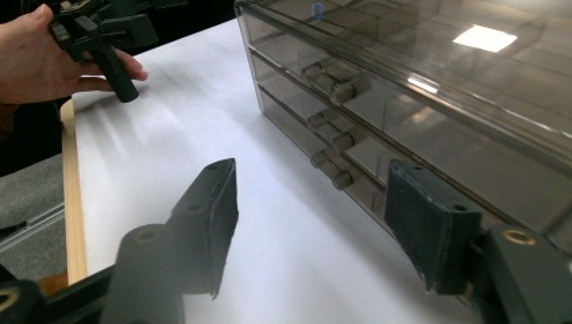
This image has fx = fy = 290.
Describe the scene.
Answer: A gripper with two dark fingers is over a white tabletop, facing a translucent grey unit with stacked drawers and small round knobs. At the upper left, a person's hand holds a black device. Grey flooring is visible beyond the table's edge.
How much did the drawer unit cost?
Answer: The photo doesn't show what the drawer unit cost.
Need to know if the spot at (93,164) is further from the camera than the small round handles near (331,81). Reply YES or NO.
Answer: YES
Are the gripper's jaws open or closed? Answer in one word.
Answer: Open
